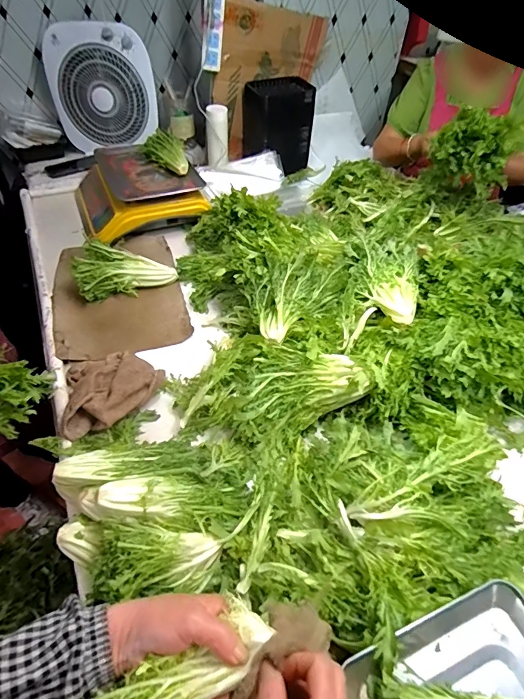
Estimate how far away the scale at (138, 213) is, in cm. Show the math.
Edges: (75, 199), (207, 199)
Real span ~ 37.5 cm
Apparent span = 207 - 75 = 132 px
Focal length ~ 400 px
Depth = focal length * real span / apparent span = 400 * 37.5 / 132 = 113.6 cm
